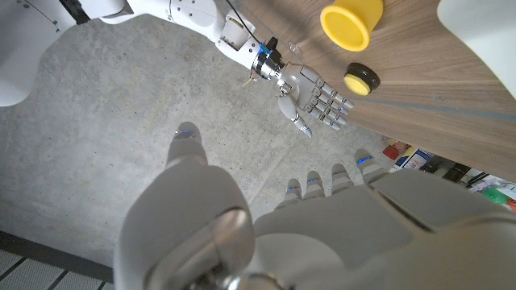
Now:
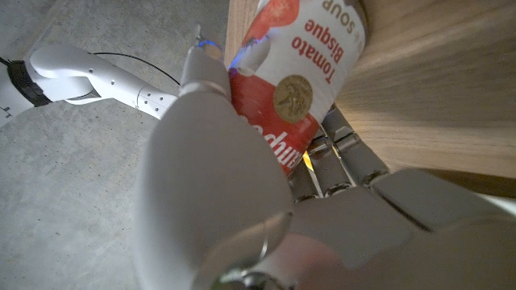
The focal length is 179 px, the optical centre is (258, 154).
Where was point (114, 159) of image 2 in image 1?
[146, 96]
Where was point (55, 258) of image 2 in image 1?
[113, 184]
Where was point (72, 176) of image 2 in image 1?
[114, 114]
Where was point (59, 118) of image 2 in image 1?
[92, 57]
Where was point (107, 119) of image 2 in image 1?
[134, 56]
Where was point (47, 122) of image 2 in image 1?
[84, 62]
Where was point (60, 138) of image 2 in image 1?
[97, 77]
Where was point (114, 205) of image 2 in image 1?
[152, 141]
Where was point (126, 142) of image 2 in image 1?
[155, 79]
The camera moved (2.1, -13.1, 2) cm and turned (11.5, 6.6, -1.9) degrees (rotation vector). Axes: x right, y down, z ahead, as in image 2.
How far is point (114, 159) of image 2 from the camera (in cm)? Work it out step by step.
Same point in image 1: (146, 96)
Lens distortion: small, but non-square pixels can throw off triangulation
Depth by eye ≈ 84.5 cm
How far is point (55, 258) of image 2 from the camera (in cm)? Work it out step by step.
Same point in image 1: (113, 184)
Lens distortion: small, but non-square pixels can throw off triangulation
Depth by eye ≈ 84.4 cm
